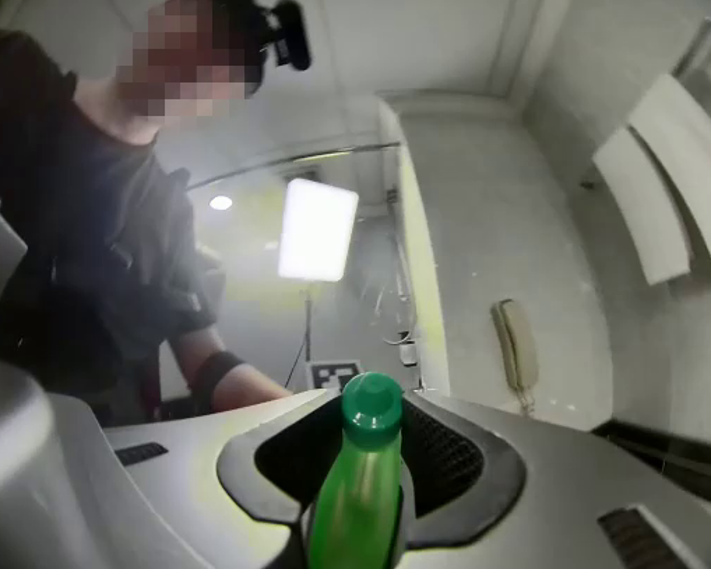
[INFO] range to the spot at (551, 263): 471 mm.
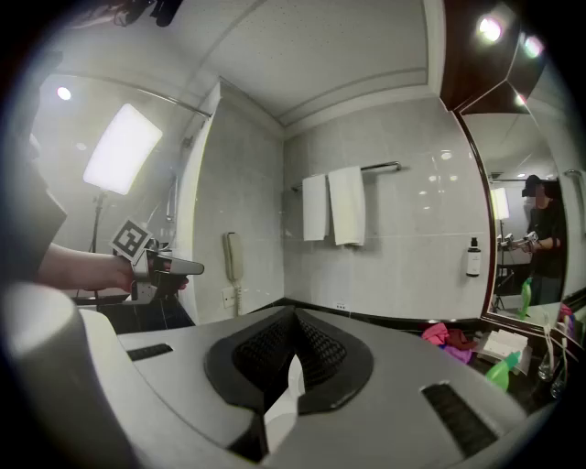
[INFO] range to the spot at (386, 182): 588 mm.
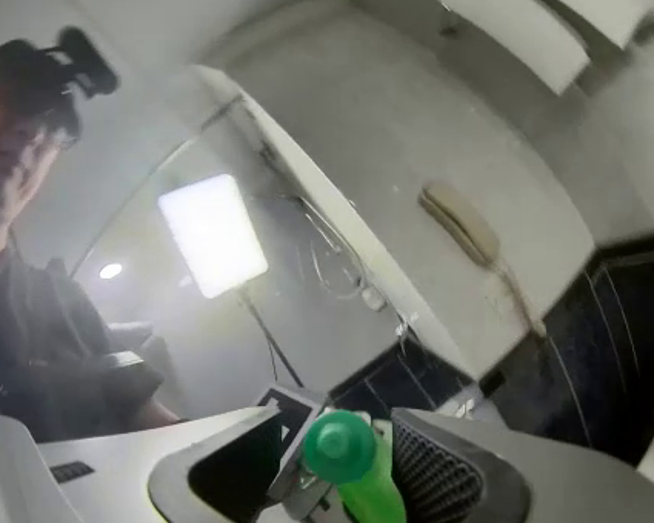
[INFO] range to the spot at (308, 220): 1143 mm.
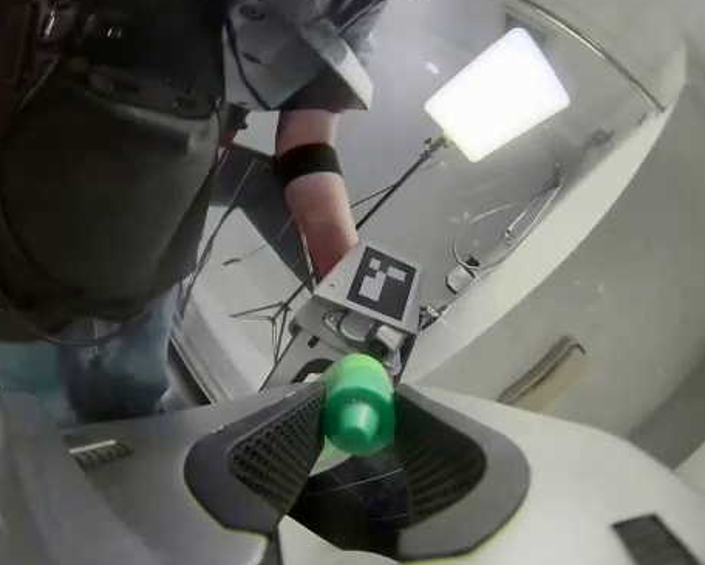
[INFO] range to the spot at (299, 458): 86 mm.
